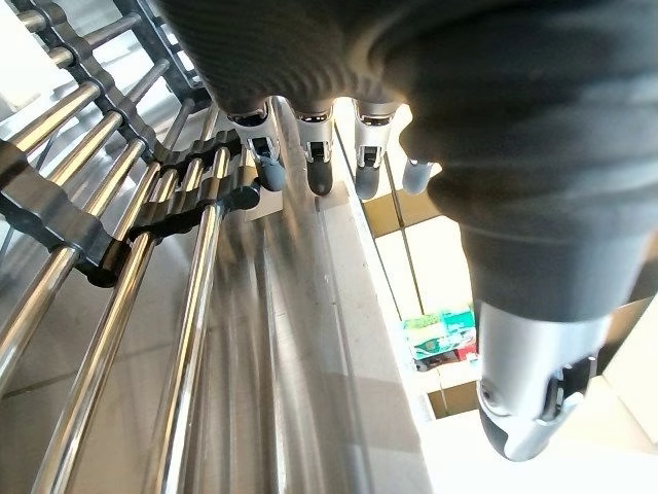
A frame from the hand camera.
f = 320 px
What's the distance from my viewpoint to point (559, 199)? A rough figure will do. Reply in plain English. Relative to the camera, point (559, 199) sits at a depth of 5 cm.
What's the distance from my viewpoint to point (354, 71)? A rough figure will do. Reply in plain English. Relative to the camera, point (354, 71) sits at a depth of 7 cm.
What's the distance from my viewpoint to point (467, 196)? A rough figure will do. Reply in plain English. Relative to the camera, point (467, 196) sits at a depth of 6 cm.
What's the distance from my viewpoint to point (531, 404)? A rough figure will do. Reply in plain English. Relative to the camera, point (531, 404) sits at a depth of 8 cm.
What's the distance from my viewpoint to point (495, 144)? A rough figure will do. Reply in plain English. Relative to the camera, point (495, 144) sits at a depth of 5 cm.
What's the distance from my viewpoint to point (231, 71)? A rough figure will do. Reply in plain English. Relative to the camera, point (231, 71) sits at a depth of 8 cm.
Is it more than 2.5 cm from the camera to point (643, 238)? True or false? True
